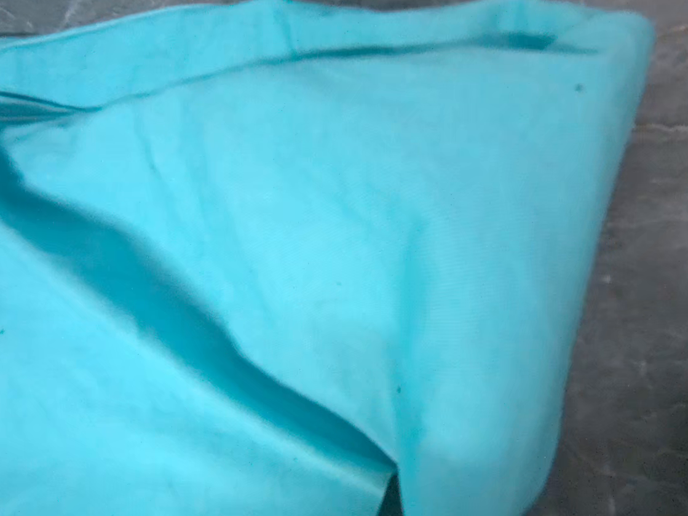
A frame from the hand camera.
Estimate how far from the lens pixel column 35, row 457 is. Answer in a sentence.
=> From the viewpoint of this photo, pixel column 35, row 457 is 11.4 cm away.
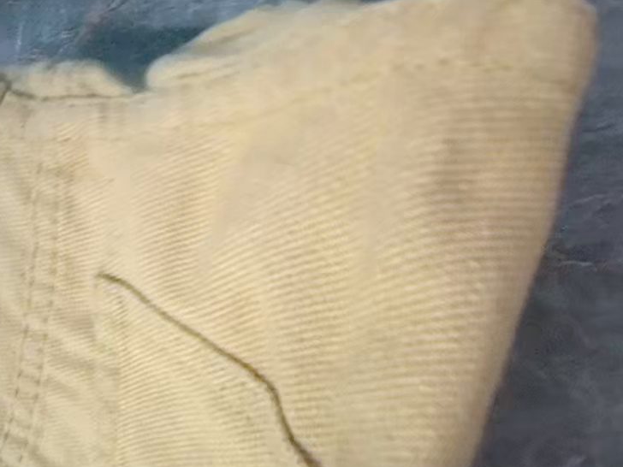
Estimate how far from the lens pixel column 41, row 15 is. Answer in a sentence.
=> From the viewpoint of this photo, pixel column 41, row 15 is 26.6 cm away.
